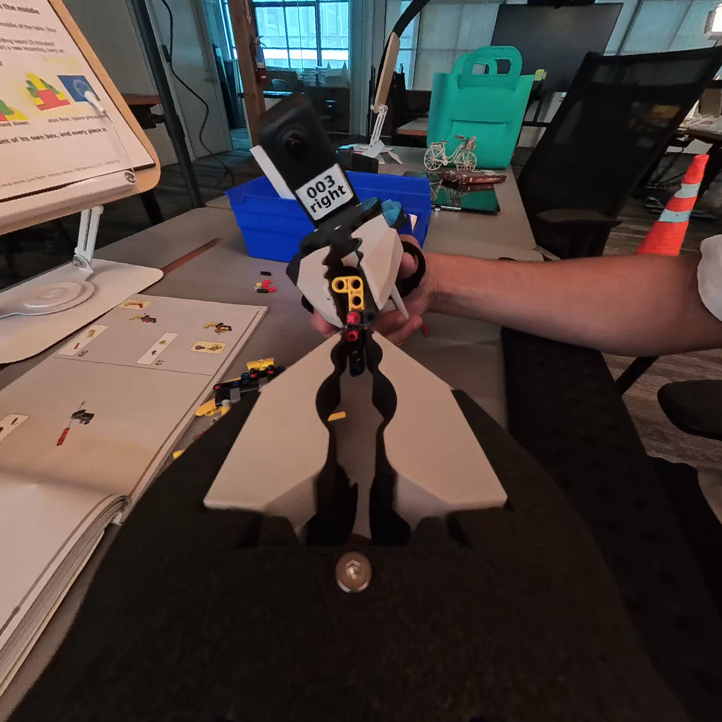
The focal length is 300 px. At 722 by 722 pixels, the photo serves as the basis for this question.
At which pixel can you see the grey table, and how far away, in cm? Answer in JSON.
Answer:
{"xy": [219, 230], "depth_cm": 61.2}

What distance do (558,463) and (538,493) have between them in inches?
7.79

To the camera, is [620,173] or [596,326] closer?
[596,326]

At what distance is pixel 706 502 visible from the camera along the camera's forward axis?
27.6 cm

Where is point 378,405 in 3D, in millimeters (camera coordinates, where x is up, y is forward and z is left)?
(-17, 116, -7)

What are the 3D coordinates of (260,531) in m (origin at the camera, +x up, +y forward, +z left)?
(-0.034, 0.060, 0.020)

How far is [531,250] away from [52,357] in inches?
28.73

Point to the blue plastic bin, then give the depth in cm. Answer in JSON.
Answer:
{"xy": [266, 222], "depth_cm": 46.4}

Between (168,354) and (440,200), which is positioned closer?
(168,354)

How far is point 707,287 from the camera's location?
265mm

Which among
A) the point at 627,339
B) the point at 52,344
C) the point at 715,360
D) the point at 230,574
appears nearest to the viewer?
the point at 230,574

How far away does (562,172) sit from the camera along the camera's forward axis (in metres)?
1.045

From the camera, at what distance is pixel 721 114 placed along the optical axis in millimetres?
3094

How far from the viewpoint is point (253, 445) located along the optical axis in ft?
0.251

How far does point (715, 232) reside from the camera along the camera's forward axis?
2.698m

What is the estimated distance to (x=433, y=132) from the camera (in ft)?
3.756

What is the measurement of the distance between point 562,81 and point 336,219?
6.954 metres

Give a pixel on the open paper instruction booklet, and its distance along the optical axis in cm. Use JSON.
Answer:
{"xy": [117, 390], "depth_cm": 28.8}

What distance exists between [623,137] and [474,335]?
1.018m

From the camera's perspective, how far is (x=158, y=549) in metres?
0.056
